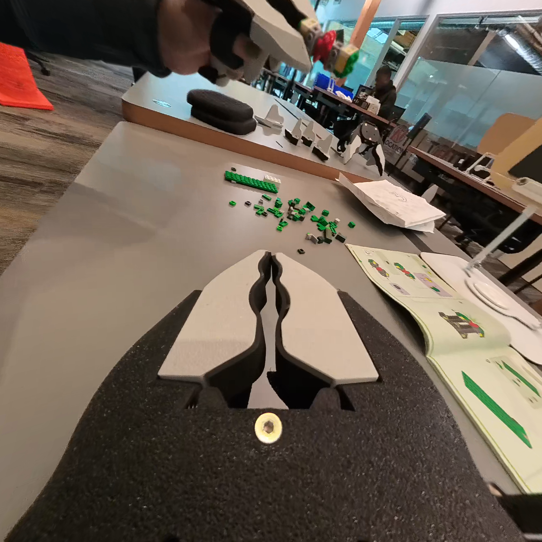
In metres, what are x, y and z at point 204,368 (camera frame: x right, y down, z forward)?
(-0.019, 0.028, 0.065)

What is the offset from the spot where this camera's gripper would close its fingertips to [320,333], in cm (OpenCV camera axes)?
(1.7, 3.1, -6.7)

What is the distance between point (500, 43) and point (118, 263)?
5.714 meters

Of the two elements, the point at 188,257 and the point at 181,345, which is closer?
the point at 181,345

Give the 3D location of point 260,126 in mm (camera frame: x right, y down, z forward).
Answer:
(-29, -413, 651)

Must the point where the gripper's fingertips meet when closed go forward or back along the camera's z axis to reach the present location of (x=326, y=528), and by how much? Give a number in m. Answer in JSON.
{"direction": "back", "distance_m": 0.106}

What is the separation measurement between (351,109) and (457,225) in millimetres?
2082

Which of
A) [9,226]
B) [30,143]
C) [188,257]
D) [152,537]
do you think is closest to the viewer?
[152,537]

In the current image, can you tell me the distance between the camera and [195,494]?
0.041 meters

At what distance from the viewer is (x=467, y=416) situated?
20.7 centimetres

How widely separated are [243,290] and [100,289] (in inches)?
5.68

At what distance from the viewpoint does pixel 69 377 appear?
0.430 ft

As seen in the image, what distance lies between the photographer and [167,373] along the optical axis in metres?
0.064

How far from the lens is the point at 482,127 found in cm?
340.2

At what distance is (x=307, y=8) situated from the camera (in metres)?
0.197

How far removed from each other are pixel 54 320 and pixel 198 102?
1.636 ft

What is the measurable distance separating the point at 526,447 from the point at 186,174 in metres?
0.496

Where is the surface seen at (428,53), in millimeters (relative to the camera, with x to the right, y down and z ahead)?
(2923, -4025, 4208)

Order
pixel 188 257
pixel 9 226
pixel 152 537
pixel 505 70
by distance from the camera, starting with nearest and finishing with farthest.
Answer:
pixel 152 537
pixel 188 257
pixel 9 226
pixel 505 70

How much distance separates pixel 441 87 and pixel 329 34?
5.669m

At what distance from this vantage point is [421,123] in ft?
9.968

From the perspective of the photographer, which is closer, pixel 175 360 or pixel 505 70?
pixel 175 360

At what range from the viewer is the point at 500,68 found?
10.767ft

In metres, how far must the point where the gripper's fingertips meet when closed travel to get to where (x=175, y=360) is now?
0.089

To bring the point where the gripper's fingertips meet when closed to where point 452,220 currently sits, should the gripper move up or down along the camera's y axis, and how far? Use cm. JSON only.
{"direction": "up", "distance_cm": 70.5}

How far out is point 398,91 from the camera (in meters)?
4.667

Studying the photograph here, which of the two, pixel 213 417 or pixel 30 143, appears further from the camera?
pixel 30 143
